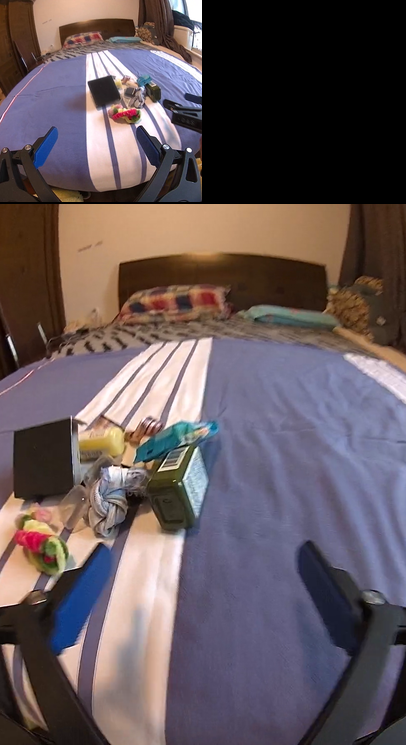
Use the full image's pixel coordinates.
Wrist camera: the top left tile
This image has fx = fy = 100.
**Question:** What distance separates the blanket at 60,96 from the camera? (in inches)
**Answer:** Around 12.3 in

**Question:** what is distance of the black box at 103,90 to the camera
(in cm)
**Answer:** Around 24.8 cm

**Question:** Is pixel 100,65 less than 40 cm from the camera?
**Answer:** Nope

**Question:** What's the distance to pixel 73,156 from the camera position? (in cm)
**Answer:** Around 15.6 cm

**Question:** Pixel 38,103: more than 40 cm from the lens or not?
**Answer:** Nope

